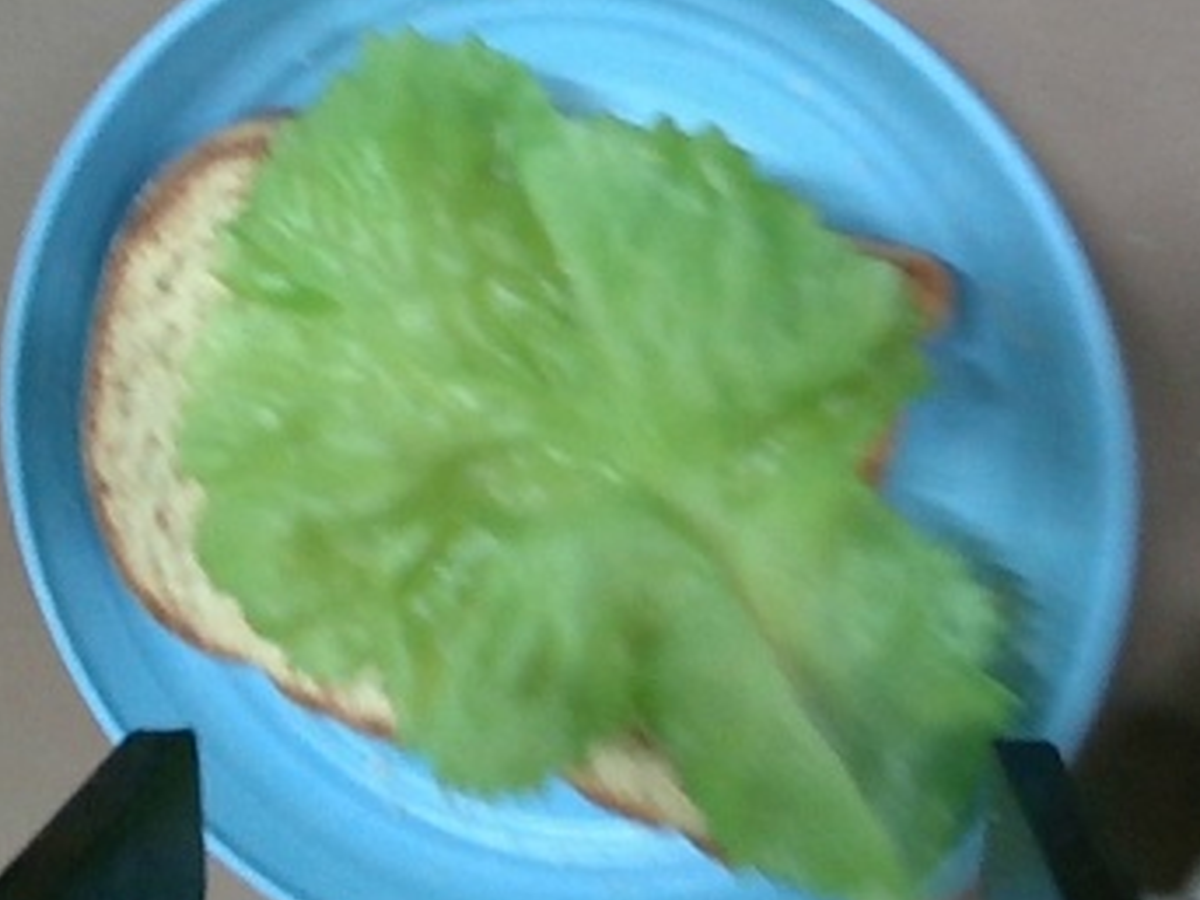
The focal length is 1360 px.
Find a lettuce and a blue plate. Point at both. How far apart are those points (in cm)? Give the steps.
Lettuce: pixel (540, 379), depth ≈ 21.1 cm
Blue plate: pixel (641, 8), depth ≈ 22.0 cm
Gap in the image plane ≈ 6.2 cm
Depth gap = 22.0 - 21.1 = 0.9 cm
Total distance = √(gap in the image plane² + depth gap²) = √(6.2² + 0.9²) = 6.3 cm
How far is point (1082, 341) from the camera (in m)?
0.211
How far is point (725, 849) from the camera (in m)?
0.211
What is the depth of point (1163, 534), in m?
0.236
